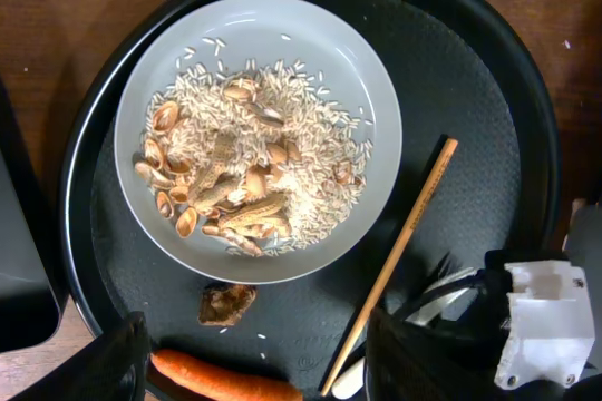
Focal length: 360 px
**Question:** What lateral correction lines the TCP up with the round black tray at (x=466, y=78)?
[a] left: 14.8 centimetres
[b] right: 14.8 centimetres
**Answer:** b

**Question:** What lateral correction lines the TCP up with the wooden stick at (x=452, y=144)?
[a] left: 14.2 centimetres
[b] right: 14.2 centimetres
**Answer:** b

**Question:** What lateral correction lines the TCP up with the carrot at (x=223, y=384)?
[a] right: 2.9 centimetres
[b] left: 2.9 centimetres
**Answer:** b

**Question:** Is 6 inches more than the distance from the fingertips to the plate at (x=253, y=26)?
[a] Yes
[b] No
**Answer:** b

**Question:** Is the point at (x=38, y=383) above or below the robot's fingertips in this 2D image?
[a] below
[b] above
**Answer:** a

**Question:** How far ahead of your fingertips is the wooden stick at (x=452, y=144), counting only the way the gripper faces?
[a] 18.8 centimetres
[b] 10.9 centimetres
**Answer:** a

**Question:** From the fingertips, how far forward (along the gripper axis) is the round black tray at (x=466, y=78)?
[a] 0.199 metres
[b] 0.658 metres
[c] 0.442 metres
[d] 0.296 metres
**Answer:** a

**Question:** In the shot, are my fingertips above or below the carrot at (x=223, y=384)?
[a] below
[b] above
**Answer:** b

